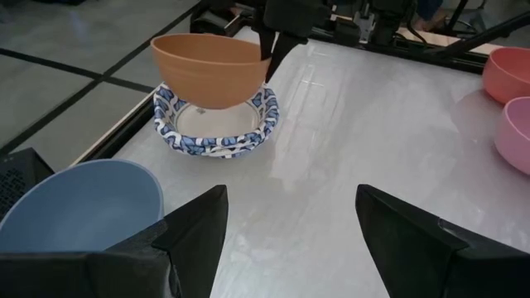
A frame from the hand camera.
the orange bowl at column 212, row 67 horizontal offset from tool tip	left: 2.9 inches
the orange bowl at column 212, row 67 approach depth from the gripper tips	8.7 inches
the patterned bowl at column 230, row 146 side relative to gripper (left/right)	left
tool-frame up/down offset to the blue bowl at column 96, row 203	down: 4.6 inches
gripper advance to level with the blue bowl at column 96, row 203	7.5 inches
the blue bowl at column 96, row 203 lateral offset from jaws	left: 8.8 inches
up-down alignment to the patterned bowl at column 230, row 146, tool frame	down: 2.5 inches
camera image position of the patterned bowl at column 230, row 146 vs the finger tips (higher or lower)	higher
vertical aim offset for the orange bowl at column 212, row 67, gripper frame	up: 1.6 inches
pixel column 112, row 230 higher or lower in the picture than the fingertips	lower
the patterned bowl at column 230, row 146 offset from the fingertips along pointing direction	9.9 inches
